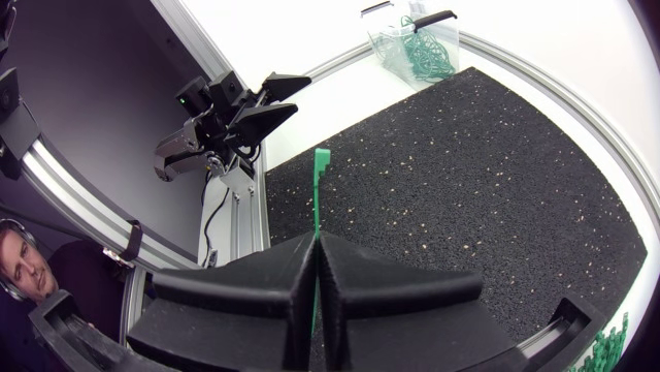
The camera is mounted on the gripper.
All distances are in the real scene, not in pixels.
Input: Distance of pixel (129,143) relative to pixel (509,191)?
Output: Roughly 183 centimetres in a straight line.
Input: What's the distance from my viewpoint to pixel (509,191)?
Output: Around 26 centimetres.
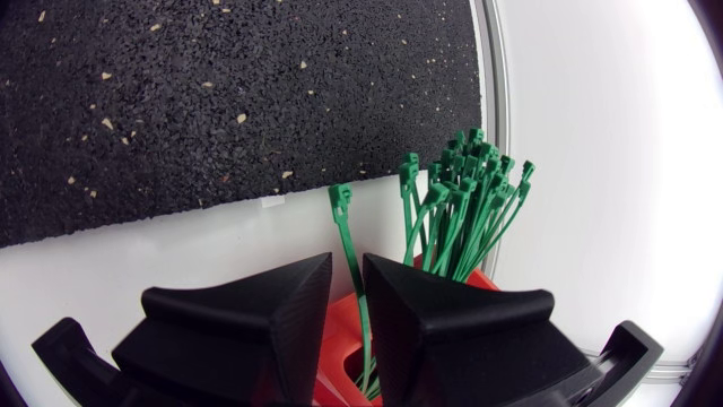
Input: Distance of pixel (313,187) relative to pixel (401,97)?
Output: Roughly 10 centimetres in a straight line.
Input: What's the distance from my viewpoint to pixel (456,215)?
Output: Around 11 centimetres.
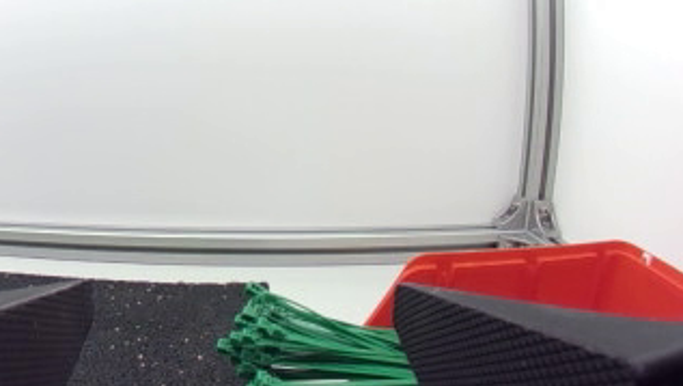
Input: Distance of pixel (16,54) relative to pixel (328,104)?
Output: Roughly 43 centimetres in a straight line.
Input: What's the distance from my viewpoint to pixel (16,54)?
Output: Around 53 centimetres.
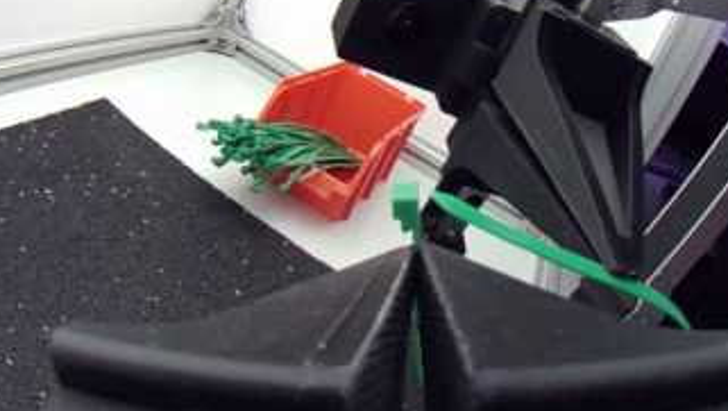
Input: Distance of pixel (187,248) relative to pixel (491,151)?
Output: Roughly 38 centimetres in a straight line.
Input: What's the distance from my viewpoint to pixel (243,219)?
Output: Around 55 centimetres.
